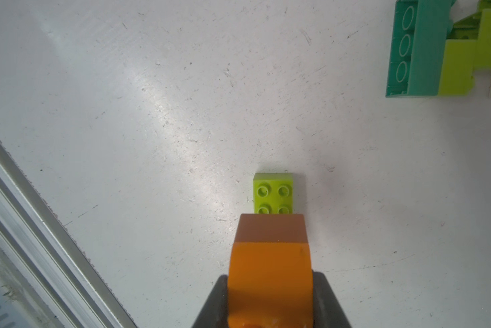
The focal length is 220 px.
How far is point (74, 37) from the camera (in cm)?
18.0
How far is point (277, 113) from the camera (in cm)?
18.1
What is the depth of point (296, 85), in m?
0.176
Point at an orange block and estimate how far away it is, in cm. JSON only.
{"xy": [270, 316], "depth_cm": 8.0}
